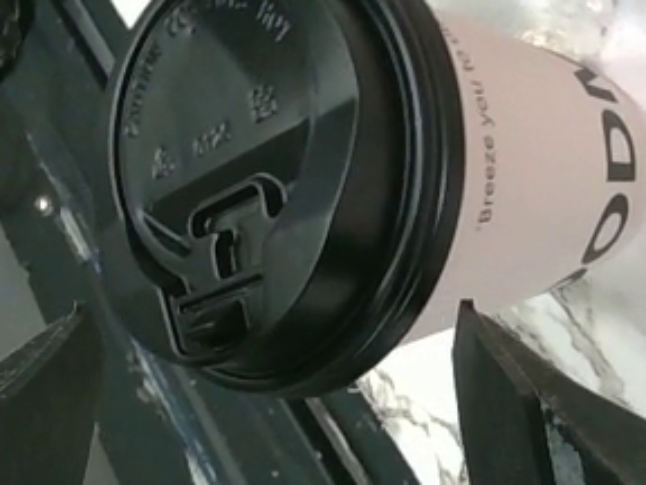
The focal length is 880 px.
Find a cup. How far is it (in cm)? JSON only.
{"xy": [346, 160], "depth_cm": 13.8}
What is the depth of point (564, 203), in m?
0.189
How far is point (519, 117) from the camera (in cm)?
17.4
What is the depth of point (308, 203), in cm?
14.4
